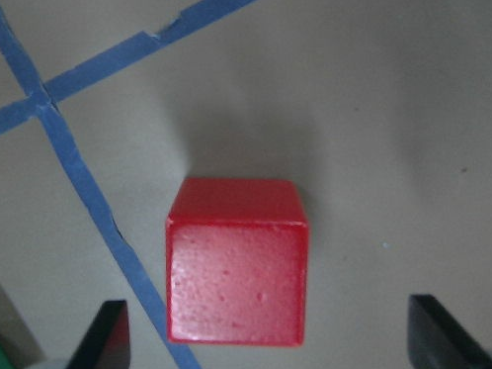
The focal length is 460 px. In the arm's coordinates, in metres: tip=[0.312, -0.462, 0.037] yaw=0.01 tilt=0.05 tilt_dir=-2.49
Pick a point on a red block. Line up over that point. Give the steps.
Red block: at (236, 232)
Going straight down, the gripper lands at: (264, 303)
Gap right in the picture: about -0.010 m
Gap up in the picture: about 0.026 m
Picture right, in the arm's axes = (cos(yaw), sin(yaw)) = (cos(0.01), sin(0.01)) = (1.000, 0.010)
Picture up, in the arm's axes = (-sin(yaw), cos(yaw)) = (-0.010, 1.000)
Move = gap right * picture right + gap up * picture up = -0.010 * (1.000, 0.010) + 0.026 * (-0.010, 1.000) = (-0.010, 0.026) m
New position = tip + move = (0.312, -0.462) + (-0.010, 0.026) = (0.302, -0.436) m
Length of the move = sqrt((-0.010)^2 + 0.026^2) = 0.028 m
Lined up already (within 0.02 m)? 0.028 >= 0.02, so no
